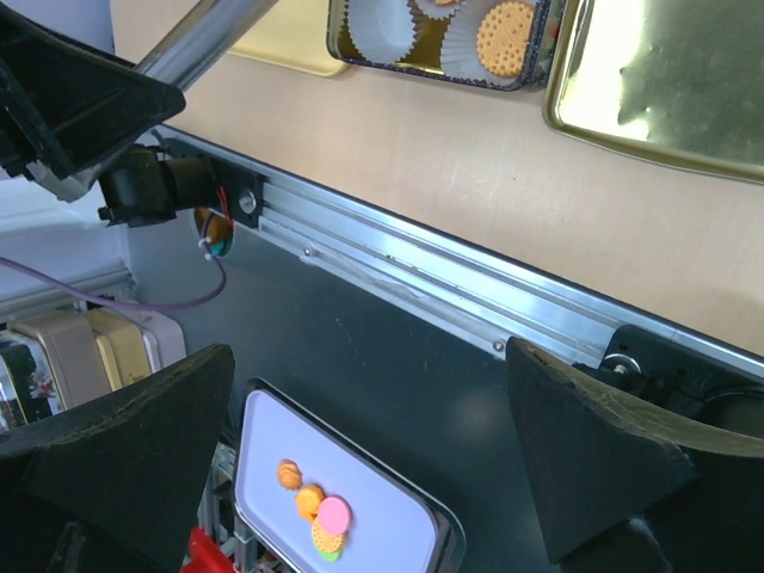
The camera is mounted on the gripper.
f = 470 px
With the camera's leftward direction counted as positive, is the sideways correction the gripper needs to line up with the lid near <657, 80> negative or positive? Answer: Negative.
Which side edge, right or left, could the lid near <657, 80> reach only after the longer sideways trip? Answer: Left.
